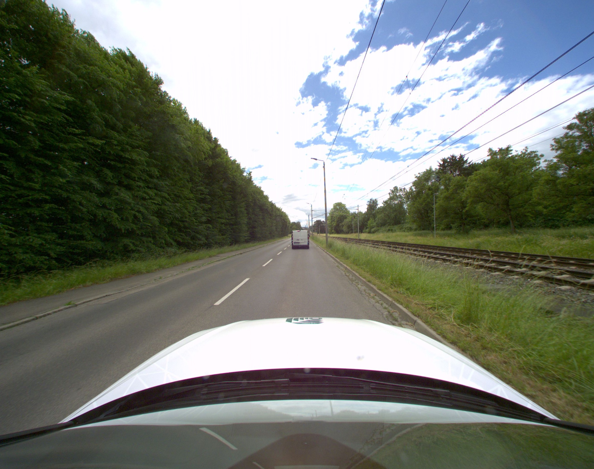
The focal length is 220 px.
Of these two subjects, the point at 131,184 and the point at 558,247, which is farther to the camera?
the point at 558,247

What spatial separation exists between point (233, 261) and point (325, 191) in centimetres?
1306

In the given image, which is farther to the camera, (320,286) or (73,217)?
(73,217)

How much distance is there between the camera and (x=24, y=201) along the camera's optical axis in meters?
7.41

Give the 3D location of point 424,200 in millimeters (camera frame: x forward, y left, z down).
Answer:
(36982, -20525, -5360)

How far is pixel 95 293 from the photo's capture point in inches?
259

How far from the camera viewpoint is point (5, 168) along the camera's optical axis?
23.5ft

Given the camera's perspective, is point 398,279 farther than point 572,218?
No

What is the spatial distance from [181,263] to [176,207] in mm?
3702

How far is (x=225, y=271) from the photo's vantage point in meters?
9.34

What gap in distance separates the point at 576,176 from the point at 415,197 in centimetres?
2311

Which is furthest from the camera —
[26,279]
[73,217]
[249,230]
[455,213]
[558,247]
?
[249,230]

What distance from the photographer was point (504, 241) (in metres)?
17.3

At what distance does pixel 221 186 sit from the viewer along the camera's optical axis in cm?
2384

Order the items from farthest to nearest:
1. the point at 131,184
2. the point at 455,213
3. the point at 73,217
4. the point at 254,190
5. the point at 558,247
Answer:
the point at 254,190 → the point at 455,213 → the point at 558,247 → the point at 131,184 → the point at 73,217

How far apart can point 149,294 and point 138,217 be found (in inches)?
334

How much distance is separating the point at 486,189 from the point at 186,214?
2821cm

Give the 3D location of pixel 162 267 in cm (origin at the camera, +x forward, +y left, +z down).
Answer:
(1179, 734, 178)

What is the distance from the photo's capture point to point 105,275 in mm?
8553

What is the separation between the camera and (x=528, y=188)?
23056mm

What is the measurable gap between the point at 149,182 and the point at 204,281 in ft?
30.6

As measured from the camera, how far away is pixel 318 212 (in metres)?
55.7

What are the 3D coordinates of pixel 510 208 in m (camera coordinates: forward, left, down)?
(23.66, -22.28, -2.57)
